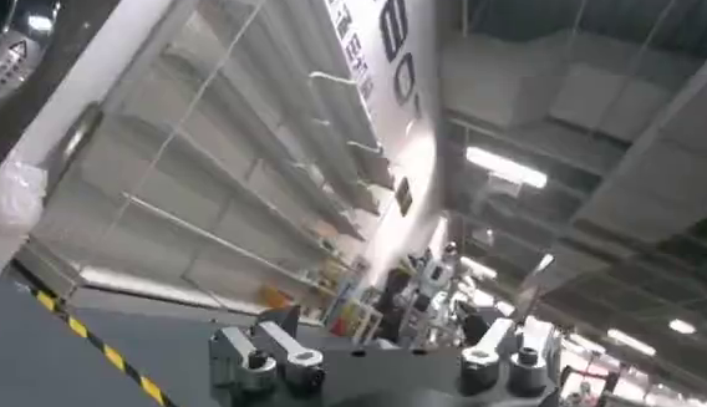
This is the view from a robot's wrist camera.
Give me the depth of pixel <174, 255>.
approx. 2.184 m
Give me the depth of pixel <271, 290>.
approx. 3.474 m
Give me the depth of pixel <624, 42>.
approx. 3.815 m
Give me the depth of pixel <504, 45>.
approx. 4.685 m
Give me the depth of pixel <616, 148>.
approx. 5.327 m
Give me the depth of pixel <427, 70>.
approx. 5.004 m
